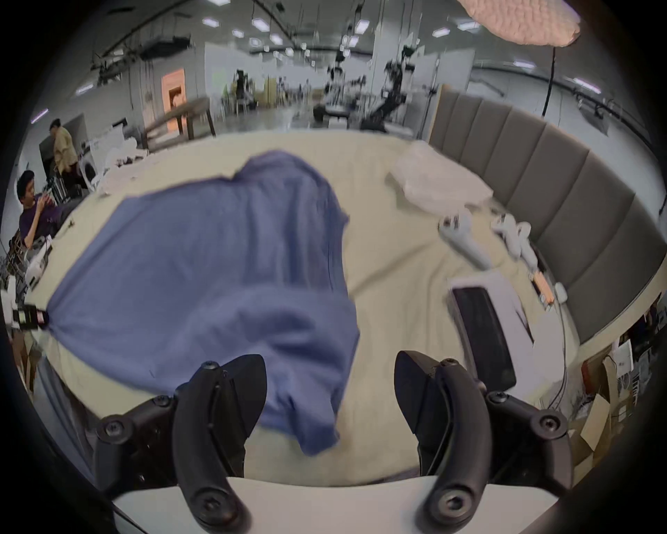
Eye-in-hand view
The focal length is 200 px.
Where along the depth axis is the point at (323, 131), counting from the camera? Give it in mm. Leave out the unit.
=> 786
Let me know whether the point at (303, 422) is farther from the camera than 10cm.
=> yes
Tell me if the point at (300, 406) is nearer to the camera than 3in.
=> no
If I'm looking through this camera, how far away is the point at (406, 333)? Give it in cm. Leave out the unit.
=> 21.0
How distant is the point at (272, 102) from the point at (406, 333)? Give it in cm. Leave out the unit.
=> 755.5
